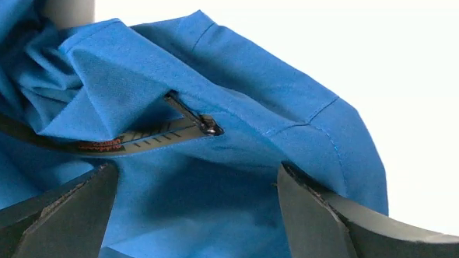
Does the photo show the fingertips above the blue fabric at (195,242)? yes
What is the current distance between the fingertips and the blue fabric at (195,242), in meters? 0.043 meters
